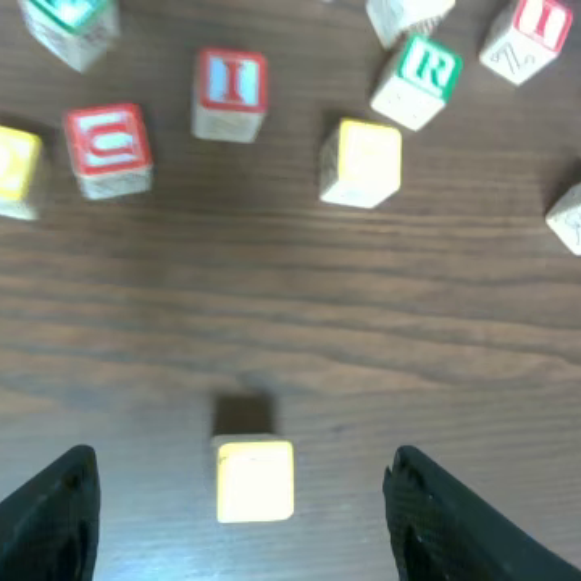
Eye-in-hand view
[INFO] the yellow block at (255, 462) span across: 3.1 centimeters
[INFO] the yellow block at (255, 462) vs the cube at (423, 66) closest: the yellow block
